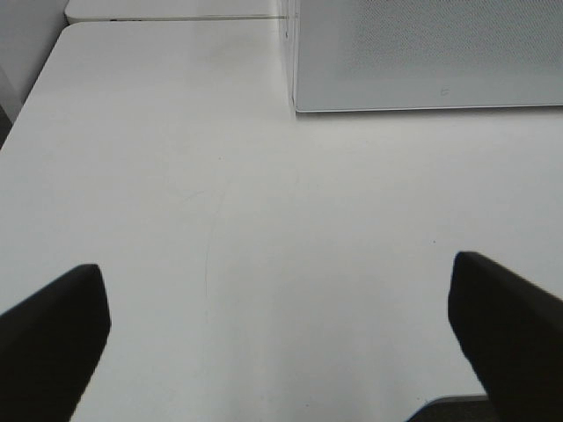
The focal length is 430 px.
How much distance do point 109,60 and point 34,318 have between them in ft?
2.02

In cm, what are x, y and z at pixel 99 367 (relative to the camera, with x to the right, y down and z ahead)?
(-14.2, 13.9, 34.5)

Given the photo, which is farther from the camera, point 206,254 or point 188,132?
point 188,132

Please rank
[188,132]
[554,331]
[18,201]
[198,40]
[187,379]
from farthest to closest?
[198,40]
[188,132]
[18,201]
[187,379]
[554,331]

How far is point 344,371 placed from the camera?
0.34 metres

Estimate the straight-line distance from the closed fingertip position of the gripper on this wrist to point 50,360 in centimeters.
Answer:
5.6

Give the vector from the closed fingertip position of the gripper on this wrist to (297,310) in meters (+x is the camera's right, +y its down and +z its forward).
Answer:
(0.016, 0.072, 0.256)

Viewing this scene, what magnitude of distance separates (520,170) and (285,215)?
0.27 m

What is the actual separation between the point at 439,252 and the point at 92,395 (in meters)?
0.32

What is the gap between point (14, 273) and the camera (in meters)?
0.40

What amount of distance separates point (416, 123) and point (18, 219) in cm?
45.5

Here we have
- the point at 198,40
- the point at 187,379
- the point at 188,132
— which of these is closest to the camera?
the point at 187,379

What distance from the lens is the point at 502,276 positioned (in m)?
0.10

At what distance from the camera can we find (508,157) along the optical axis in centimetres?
49.6

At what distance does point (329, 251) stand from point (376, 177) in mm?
113

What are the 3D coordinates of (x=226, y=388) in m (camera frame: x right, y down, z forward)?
(-0.041, 0.150, 0.335)

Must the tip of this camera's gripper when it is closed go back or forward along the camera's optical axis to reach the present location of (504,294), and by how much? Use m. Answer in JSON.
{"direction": "back", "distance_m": 0.024}

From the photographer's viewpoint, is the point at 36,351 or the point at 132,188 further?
the point at 132,188

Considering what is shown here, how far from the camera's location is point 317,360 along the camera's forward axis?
0.35 m

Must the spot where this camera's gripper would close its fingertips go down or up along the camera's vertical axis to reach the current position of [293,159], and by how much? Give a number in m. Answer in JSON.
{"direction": "up", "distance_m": 0.069}

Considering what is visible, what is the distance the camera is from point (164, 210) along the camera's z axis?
0.45 metres

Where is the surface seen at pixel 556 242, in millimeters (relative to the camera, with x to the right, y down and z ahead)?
(266, 48, 422)

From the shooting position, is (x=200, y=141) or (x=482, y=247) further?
(x=200, y=141)

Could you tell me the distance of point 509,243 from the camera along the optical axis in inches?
16.57

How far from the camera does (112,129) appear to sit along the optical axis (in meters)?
0.53

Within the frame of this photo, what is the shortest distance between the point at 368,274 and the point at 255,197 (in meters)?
0.14

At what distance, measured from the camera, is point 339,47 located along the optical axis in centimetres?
46.3
